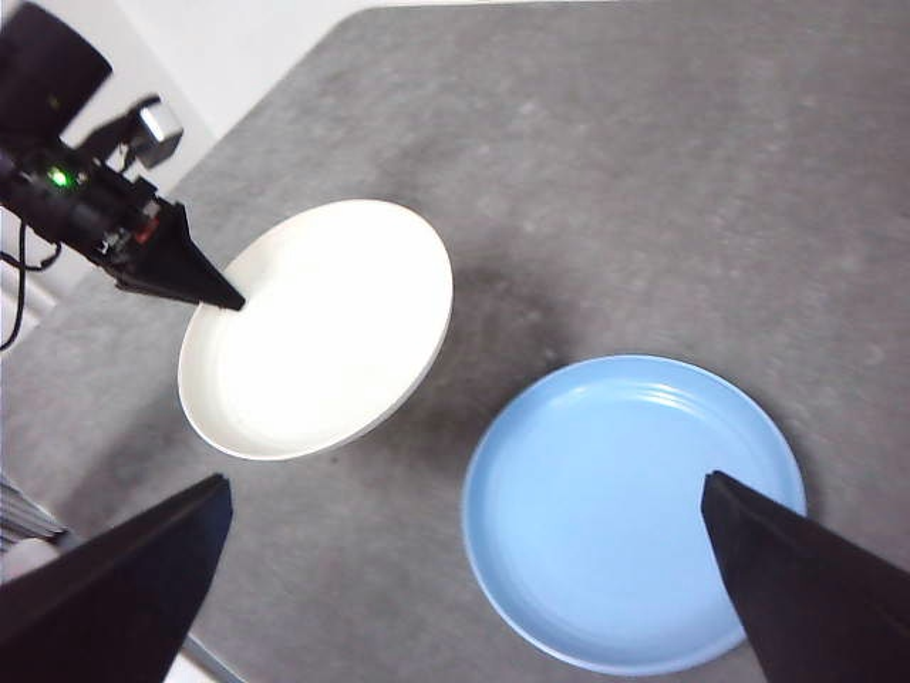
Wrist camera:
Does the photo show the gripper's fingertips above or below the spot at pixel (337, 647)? Above.
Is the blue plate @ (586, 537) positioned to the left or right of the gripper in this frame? Right.
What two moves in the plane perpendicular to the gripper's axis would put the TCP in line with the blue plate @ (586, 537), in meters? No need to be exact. Right: 0.07 m; down: 0.19 m.
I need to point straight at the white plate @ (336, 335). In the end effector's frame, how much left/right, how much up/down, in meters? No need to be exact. Left: 0.09 m; down: 0.08 m.
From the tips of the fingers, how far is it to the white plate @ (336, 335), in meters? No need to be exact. About 0.33 m.
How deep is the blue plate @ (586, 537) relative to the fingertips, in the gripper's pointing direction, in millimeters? About 223 mm.
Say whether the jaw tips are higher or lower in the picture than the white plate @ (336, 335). Lower.
